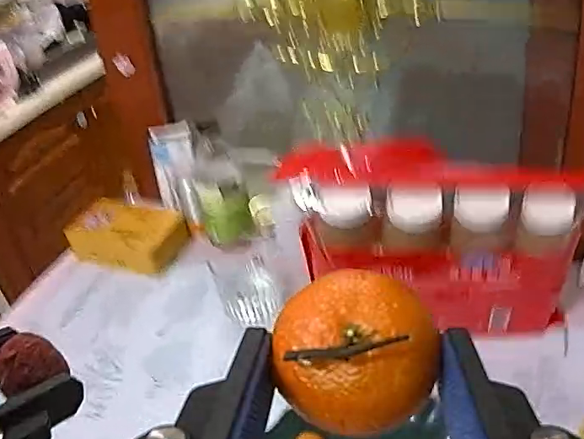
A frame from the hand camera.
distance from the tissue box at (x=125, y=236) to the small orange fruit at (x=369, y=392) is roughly 27.5 inches
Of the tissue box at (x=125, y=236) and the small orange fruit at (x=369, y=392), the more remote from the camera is the tissue box.
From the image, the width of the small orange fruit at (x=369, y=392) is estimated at 1.5 inches.
